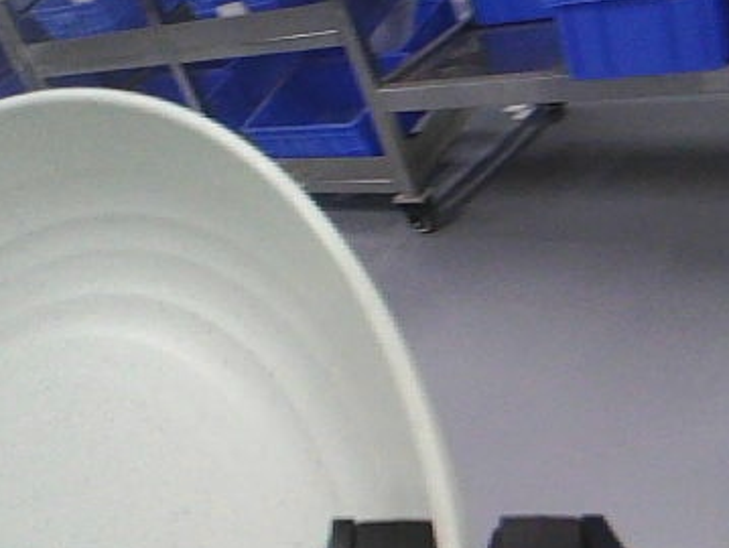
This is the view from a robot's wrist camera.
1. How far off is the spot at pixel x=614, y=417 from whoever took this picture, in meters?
~1.668 m.
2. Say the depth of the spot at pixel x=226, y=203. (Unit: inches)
~7.2 in.
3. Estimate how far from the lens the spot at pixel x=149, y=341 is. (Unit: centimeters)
~27.6 cm.
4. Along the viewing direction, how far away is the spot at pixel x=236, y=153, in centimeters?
~17.6 cm.
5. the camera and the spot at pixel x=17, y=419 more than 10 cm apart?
Yes.
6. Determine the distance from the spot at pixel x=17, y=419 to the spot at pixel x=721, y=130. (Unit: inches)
~97.7 in.
